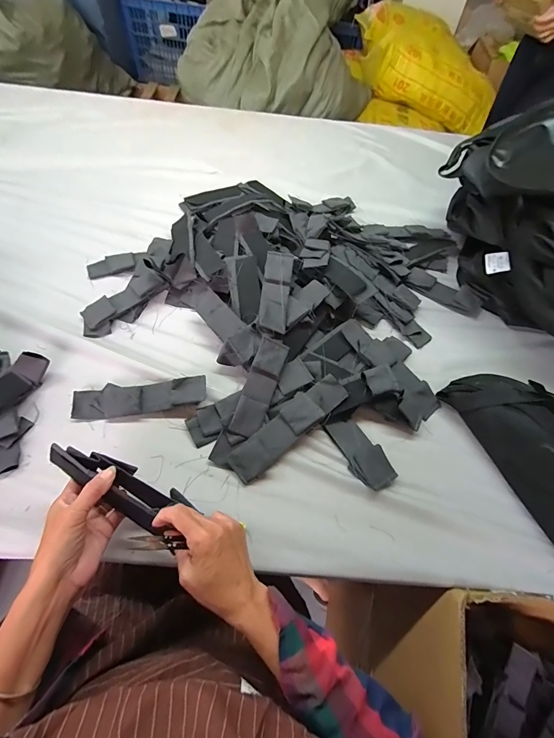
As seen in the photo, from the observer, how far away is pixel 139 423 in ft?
1.73

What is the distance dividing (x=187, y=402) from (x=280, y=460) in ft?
0.53

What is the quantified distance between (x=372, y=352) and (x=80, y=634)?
54.3cm

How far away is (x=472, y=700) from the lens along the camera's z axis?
2.097 feet

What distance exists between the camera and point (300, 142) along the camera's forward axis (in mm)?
1002

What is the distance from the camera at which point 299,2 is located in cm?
147.8

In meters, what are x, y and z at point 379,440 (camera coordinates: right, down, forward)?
(0.156, 0.110, 0.534)

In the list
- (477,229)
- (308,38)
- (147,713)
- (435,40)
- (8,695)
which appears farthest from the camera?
(435,40)

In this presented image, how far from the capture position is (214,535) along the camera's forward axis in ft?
1.18

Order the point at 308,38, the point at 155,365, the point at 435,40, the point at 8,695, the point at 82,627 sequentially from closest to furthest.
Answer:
the point at 8,695 < the point at 82,627 < the point at 155,365 < the point at 308,38 < the point at 435,40

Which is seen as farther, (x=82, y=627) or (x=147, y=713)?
(x=82, y=627)

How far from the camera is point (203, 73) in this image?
1.63 metres

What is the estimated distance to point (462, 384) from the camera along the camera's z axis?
56.2cm

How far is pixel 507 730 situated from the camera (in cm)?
65.1

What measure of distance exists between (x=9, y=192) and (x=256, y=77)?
132.7 cm

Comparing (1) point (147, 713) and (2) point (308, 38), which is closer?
(1) point (147, 713)

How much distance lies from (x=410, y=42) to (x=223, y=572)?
2.46 meters

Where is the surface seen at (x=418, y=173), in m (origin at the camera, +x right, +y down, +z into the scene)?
(0.373, -0.516, 0.921)

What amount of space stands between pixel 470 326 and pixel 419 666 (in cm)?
53.7

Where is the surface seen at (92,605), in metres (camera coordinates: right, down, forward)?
(-0.241, 0.310, 0.458)

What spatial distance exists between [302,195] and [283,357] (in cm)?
53.9

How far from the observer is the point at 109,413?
1.713 ft

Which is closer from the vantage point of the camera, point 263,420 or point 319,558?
point 319,558
